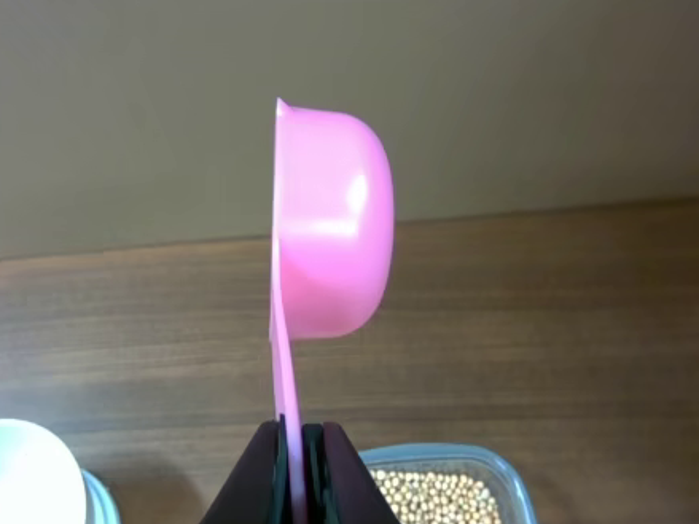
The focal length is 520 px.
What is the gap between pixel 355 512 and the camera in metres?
0.062

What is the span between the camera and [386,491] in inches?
15.82

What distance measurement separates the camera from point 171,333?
0.546 m

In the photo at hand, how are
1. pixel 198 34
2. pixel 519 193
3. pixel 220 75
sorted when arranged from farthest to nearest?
pixel 519 193
pixel 220 75
pixel 198 34

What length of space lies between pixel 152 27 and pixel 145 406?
1.148 feet

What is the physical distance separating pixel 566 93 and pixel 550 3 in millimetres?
101

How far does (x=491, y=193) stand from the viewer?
62.2 cm

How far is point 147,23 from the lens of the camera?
40.5 centimetres

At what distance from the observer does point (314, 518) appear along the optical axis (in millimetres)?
78

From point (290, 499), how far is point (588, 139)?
585mm

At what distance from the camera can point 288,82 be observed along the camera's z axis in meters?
0.468

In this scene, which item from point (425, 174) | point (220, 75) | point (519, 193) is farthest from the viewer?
point (519, 193)

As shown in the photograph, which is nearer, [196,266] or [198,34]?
[198,34]

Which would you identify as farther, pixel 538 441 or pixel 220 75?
pixel 538 441

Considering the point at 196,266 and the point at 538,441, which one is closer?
the point at 538,441

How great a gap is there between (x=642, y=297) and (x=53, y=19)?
625 millimetres

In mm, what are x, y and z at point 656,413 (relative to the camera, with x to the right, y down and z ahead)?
(280, 139, 500)

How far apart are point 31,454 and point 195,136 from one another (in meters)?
0.317

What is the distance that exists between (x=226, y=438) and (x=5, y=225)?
363 mm

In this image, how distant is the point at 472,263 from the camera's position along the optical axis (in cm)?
60.5

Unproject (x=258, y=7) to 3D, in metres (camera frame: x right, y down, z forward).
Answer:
(-0.074, -0.206, 0.409)

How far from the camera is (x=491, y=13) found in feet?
1.451

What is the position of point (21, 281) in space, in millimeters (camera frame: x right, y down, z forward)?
(-396, 23, 587)
